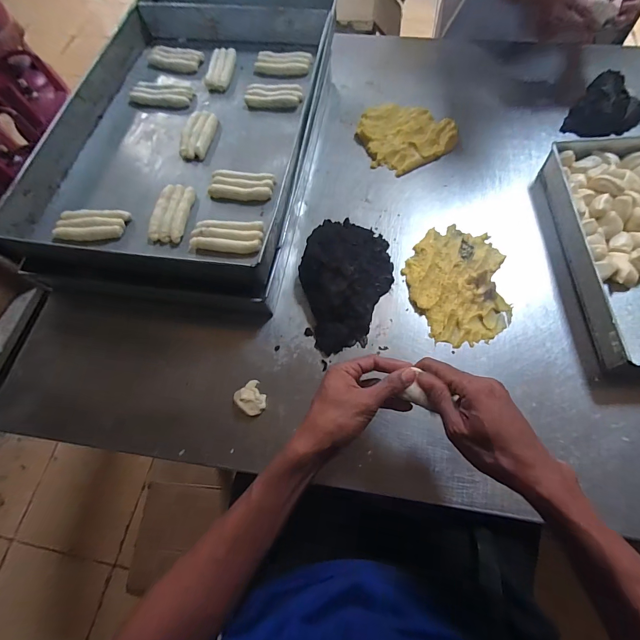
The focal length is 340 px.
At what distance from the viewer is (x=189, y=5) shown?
79.3cm

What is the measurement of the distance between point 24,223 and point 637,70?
1.24m

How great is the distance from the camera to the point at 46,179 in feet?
2.03

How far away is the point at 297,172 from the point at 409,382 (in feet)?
1.34

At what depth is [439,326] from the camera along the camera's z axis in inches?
20.47

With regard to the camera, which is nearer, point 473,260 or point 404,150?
point 473,260

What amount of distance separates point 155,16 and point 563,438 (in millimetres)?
1127

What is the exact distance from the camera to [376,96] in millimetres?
790

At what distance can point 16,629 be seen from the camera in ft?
4.28

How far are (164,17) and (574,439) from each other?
44.44 inches

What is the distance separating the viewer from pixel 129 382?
554mm

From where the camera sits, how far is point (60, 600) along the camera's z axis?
1.33m

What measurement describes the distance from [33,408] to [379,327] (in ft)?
1.87

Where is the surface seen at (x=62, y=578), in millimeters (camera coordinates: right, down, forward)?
(-970, 985, 1349)

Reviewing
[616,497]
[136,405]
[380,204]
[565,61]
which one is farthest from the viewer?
[565,61]

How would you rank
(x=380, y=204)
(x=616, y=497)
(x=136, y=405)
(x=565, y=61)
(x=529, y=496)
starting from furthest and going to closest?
(x=565, y=61), (x=380, y=204), (x=136, y=405), (x=616, y=497), (x=529, y=496)

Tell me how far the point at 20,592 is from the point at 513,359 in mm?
1905

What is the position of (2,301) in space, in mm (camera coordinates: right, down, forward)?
(-1441, -81, 1679)

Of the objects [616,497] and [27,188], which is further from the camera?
[27,188]

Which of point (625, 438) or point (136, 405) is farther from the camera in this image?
point (136, 405)

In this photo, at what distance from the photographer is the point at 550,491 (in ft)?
0.87

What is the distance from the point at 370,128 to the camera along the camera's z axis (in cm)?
70.5

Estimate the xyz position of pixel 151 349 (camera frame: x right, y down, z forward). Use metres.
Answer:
(-0.269, 0.050, 0.574)
